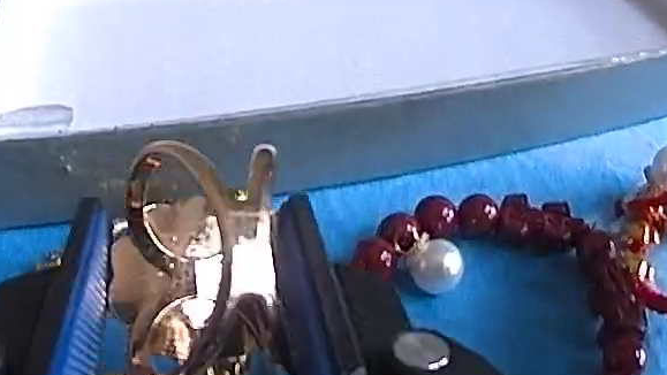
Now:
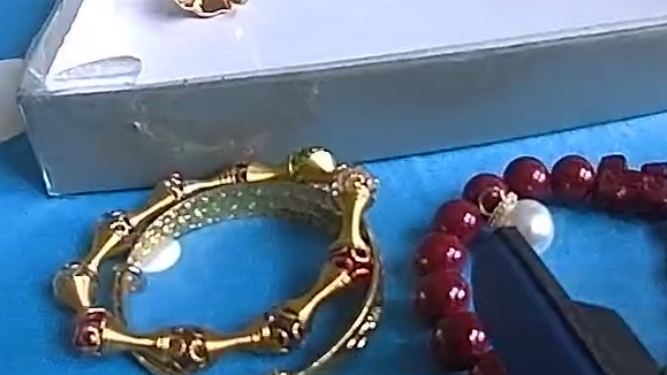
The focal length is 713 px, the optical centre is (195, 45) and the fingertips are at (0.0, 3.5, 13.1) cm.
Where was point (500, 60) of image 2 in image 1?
[414, 102]
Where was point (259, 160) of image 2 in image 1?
[183, 196]
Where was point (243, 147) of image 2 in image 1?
[167, 183]
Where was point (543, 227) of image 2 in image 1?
[453, 265]
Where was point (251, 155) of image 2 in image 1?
[175, 191]
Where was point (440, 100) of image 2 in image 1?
[354, 135]
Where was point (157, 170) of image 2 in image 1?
[80, 203]
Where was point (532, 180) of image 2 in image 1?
[442, 218]
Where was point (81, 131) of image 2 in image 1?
[11, 172]
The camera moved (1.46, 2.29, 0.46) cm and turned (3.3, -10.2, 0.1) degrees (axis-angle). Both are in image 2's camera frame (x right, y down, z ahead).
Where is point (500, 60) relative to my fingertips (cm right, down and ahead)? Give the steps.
In image 1: (414, 102)
Lens distortion: large, but it has little effect on this depth
Without the rotation = (414, 102) rotated by (-3.3, 10.2, -0.1) degrees = (565, 149)
Parallax in y = 149 - 60 = 89 px
Pixels from centre = 149 - 45 = 104 px
Depth = (focal length × move down - pixels from centre × move ahead) / parallax = (713 × 2.29 - 104 × 0.46) / 89 = (1632.77 - 47.84) / 89 = 1584.93 / 89 = 17.8 cm
Right of the camera ≈ 8.1 cm
Down from the camera ≈ 0.4 cm
Offset = (right, down, depth) - fingertips = (8.1, 0.4, 17.8) - (0.0, 3.5, 13.1) = (8.1, -3.1, 4.7) cm
Is that point where the fingertips would close? no
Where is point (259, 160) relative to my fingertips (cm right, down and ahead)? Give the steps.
In image 1: (183, 196)
Lens distortion: small
Without the rotation = (183, 196) rotated by (-3.3, 10.2, -0.1) degrees = (312, 242)
Parallax in y = 242 - 160 = 82 px
Pixels from centre = 242 - 45 = 197 px
Depth = (focal length × move down - pixels from centre × move ahead) / parallax = (713 × 2.29 - 197 × 0.46) / 82 = (1632.77 - 90.62) / 82 = 1542.15 / 82 = 18.8 cm
Right of the camera = (x - centre x) × depth / focal length = (259 - 195) × 18.8 / 713 = 1.7 cm
Down from the camera = (y - centre y) × depth / focal length = (160 - 45) × 18.8 / 713 = 3.0 cm
Offset = (right, down, depth) - fingertips = (1.7, 3.0, 18.8) - (0.0, 3.5, 13.1) = (1.7, -0.5, 5.7) cm
Is that point where the fingertips would close? no
